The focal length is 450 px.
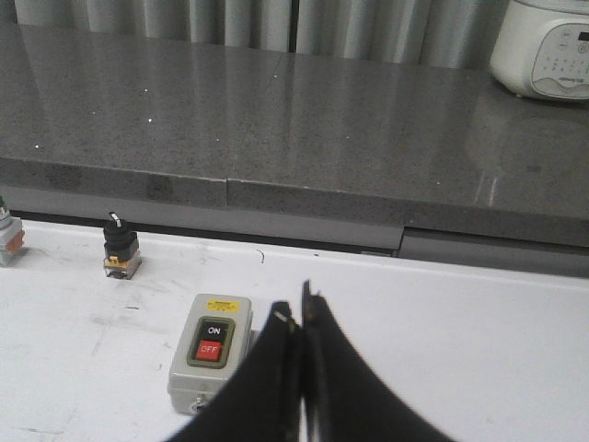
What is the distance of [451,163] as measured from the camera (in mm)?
624

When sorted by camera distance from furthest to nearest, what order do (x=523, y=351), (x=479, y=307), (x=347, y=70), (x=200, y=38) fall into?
1. (x=200, y=38)
2. (x=347, y=70)
3. (x=479, y=307)
4. (x=523, y=351)

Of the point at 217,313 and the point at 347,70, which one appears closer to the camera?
the point at 217,313

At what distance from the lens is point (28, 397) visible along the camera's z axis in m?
0.389

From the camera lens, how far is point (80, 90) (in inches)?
29.25

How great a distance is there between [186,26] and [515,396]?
1.010 meters

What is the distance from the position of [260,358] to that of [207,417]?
18mm

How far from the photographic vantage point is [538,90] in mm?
839

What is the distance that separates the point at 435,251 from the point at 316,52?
2.154 feet

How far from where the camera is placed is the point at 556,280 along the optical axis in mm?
577

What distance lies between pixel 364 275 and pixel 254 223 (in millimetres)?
154

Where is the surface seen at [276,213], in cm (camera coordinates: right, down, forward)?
(-1.9, 0.4, 56.5)

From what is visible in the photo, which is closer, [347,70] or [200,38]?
[347,70]

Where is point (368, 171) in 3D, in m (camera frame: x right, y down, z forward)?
(0.099, -0.050, 0.584)

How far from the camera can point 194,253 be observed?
1.860 feet

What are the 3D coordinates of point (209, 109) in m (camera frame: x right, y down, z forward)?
(-0.131, -0.161, 0.724)

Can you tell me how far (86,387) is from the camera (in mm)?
402

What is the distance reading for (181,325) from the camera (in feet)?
1.539

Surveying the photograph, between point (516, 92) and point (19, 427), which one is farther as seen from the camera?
point (516, 92)

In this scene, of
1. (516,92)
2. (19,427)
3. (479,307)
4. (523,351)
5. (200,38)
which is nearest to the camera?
(19,427)

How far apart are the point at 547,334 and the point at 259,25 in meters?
0.885

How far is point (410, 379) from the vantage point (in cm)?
43.5

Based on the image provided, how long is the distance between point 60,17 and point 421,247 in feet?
3.322
